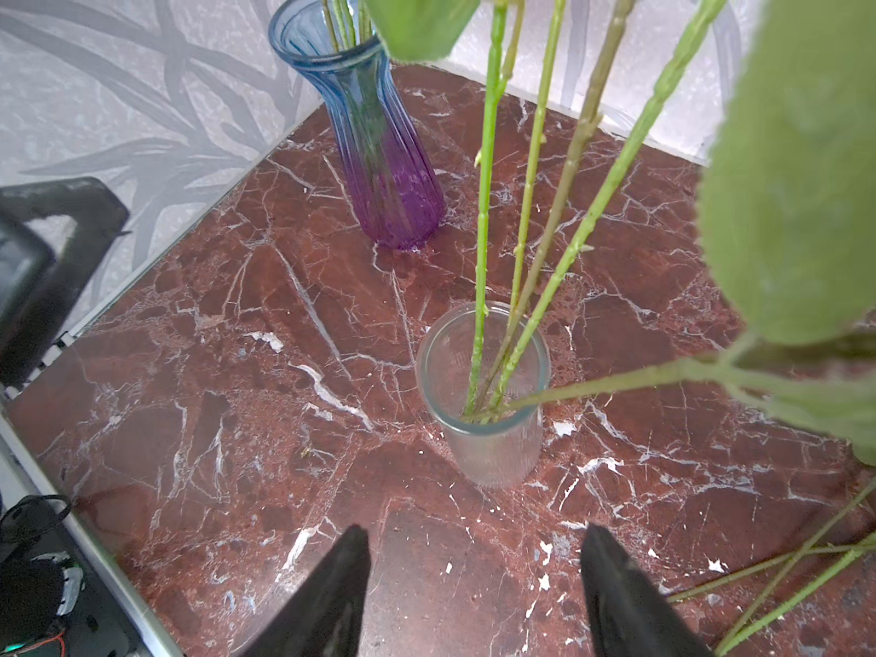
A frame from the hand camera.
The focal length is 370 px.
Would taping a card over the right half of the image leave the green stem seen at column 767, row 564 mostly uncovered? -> No
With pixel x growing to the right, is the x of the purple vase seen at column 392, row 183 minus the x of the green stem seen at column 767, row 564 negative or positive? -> Negative
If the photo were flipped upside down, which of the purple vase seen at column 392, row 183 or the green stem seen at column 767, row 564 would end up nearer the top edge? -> The green stem
